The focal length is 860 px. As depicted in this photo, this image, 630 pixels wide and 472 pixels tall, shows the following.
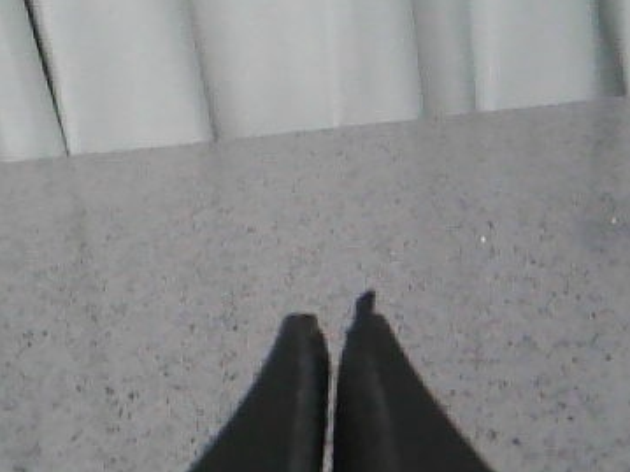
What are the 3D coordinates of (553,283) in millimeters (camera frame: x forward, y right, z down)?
(413, 113, 22)

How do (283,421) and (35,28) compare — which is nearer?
(283,421)

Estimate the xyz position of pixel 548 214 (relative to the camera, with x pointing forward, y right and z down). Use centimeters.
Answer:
(47.7, 12.9, -1.2)

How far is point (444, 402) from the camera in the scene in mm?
344

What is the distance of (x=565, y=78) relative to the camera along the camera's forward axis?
63.6 centimetres

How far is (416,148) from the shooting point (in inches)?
22.96

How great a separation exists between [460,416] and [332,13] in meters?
0.340

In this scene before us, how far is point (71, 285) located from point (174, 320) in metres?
0.076

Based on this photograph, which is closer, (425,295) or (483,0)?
(425,295)

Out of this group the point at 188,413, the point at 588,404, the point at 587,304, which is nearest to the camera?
the point at 588,404

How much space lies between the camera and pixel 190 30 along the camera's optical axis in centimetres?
61.3

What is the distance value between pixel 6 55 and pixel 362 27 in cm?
24.9

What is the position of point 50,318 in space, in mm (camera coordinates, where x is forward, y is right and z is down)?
(434, -129, 39)

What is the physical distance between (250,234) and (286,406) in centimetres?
40.6

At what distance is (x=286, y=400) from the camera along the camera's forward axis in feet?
0.295

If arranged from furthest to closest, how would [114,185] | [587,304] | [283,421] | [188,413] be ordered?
[114,185], [587,304], [188,413], [283,421]

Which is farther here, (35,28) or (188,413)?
(35,28)

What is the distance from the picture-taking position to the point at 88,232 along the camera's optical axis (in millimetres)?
518

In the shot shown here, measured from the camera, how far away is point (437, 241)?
461 millimetres

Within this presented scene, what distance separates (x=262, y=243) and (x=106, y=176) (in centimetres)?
16.5

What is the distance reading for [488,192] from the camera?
1.675ft

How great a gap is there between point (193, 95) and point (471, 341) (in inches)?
12.93

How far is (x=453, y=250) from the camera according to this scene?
452 millimetres
